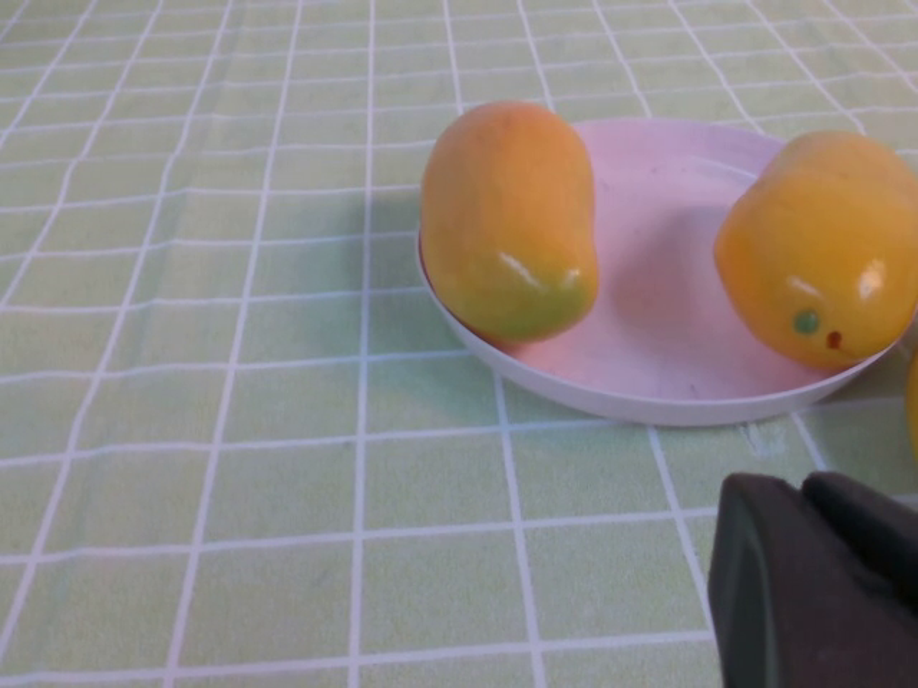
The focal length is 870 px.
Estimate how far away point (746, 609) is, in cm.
7.9
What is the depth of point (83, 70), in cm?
51.9
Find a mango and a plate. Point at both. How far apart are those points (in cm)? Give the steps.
Mango: at (508, 201), depth ≈ 28.8 cm
Plate: at (661, 354), depth ≈ 31.4 cm
Gap across the image ≈ 7.6 cm
Depth gap = 31.4 - 28.8 = 2.6 cm
Straight-line distance = sqrt(gap across the image^2 + depth gap^2) = sqrt(7.6^2 + 2.6^2) = 8.0 cm
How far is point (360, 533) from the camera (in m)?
0.263
